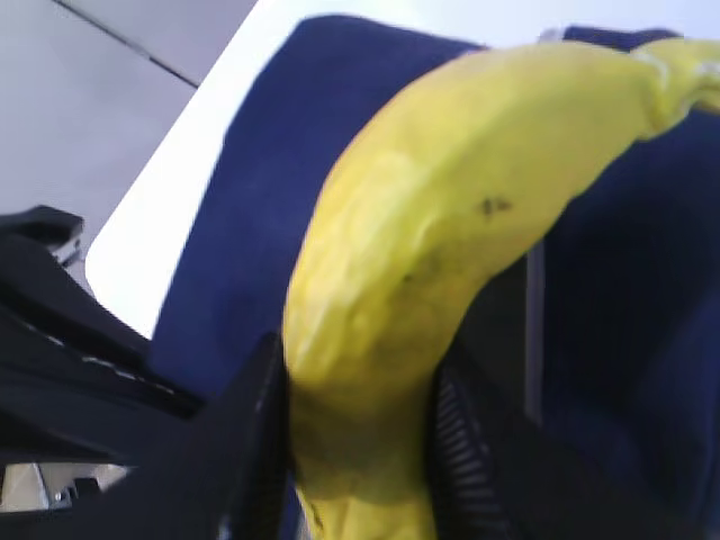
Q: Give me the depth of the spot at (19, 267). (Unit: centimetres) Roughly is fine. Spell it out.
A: fifteen centimetres
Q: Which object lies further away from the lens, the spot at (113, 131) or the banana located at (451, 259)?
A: the spot at (113, 131)
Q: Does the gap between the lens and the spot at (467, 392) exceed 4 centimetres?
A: yes
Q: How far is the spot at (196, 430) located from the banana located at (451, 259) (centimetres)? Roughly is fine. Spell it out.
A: four centimetres
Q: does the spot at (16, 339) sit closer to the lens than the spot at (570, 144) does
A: no
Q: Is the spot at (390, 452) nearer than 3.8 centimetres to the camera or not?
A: no
